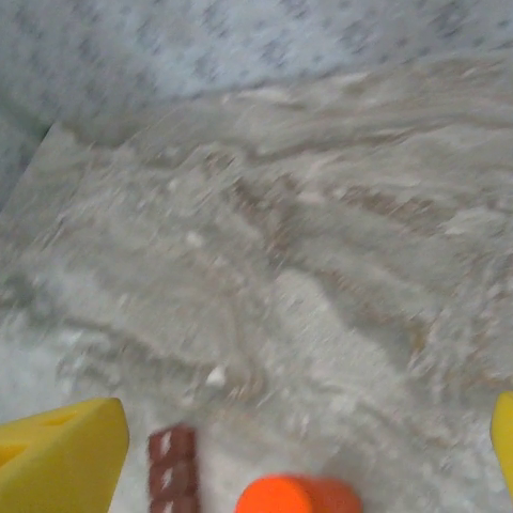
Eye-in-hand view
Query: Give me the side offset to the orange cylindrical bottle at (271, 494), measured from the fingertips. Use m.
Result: Something like 0.020 m to the left.
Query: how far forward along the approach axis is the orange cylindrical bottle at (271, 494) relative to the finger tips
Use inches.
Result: Roughly 3.5 in.
